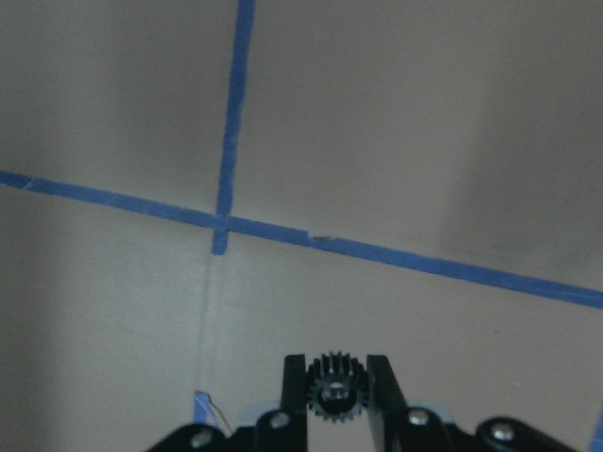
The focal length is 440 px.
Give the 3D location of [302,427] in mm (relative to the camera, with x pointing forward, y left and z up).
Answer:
(110, 0, -51)

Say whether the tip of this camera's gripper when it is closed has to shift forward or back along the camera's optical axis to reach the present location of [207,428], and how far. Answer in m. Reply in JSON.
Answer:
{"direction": "back", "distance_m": 0.051}

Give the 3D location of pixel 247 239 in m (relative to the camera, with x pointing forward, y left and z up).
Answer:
(0.256, 0.033, -0.008)

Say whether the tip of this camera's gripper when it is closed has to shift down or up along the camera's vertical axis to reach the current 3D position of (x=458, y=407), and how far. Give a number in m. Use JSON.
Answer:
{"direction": "down", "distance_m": 0.047}

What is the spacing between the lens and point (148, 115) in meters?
0.253

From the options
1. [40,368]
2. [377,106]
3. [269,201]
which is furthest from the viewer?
[40,368]

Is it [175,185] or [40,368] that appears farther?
[40,368]

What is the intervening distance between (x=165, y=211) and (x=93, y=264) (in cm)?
6.3

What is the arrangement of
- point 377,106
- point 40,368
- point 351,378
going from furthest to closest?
point 40,368 → point 377,106 → point 351,378

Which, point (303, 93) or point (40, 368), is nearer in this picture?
point (303, 93)

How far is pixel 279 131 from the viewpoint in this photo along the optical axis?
0.788 feet

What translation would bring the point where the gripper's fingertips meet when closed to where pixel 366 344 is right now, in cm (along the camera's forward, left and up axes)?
(9.5, -2.5, -1.1)

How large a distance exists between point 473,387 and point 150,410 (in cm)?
20.7

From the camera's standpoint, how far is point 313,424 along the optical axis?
4.34 inches

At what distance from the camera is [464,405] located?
25.1 centimetres

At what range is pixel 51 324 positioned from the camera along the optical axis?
296 millimetres

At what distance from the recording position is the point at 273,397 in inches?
10.79

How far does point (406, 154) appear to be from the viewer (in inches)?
9.04

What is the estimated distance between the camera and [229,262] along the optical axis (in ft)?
0.858

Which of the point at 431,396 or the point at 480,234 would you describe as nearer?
the point at 480,234

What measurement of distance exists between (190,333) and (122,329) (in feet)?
0.156

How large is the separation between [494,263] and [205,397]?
7.67 inches

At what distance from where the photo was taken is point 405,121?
0.227 meters

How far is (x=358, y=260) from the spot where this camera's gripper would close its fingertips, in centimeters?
9.6

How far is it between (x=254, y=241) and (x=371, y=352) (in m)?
0.094

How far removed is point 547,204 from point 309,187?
4.83 inches

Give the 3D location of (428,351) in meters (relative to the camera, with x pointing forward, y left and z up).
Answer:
(0.248, -0.071, -0.071)
